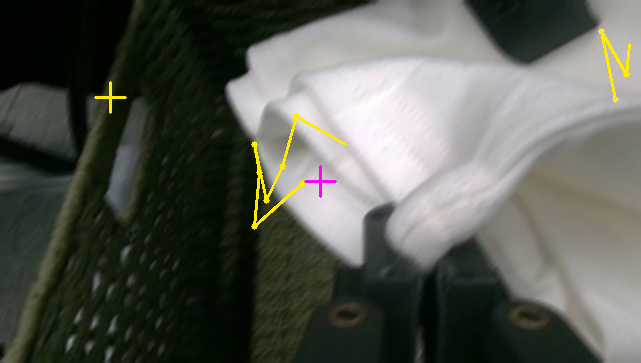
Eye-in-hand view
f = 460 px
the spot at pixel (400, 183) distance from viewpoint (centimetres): 9
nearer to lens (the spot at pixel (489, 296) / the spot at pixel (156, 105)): spot at pixel (489, 296)
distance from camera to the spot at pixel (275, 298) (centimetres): 28
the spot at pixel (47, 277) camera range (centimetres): 17
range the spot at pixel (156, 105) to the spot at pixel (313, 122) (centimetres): 20
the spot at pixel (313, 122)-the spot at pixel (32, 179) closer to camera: spot at pixel (313, 122)
